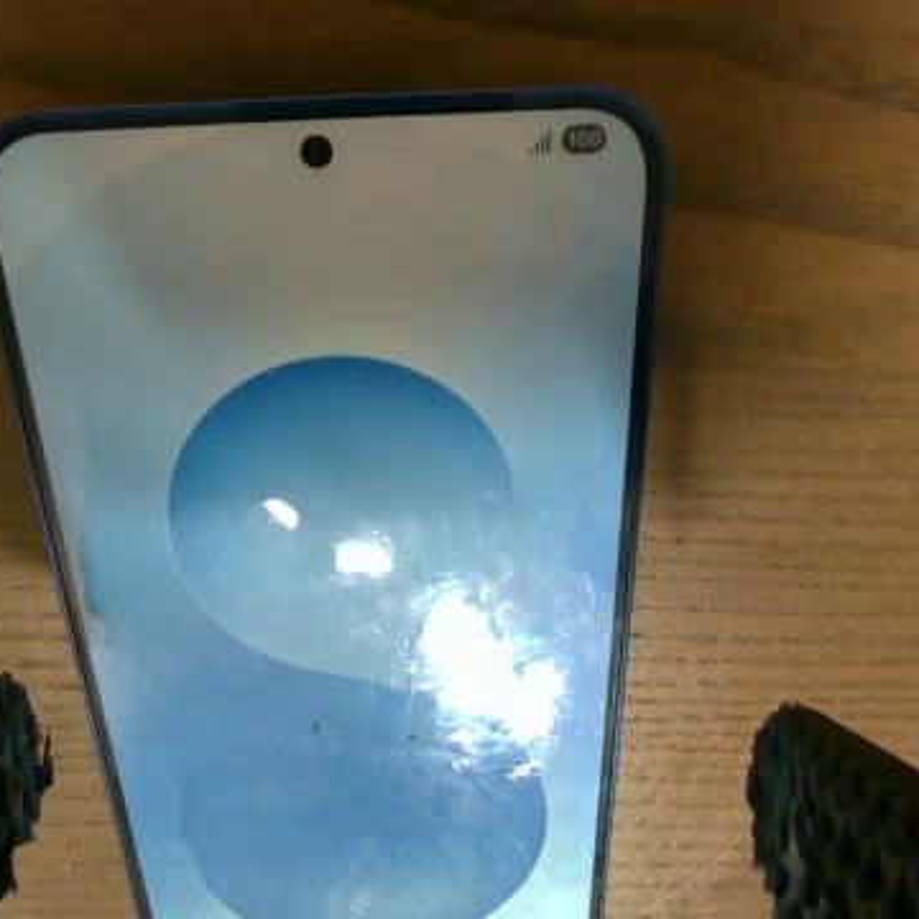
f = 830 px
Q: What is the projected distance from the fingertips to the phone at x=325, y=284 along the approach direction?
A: About 2.3 cm.
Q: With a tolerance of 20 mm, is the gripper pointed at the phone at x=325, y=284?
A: No.
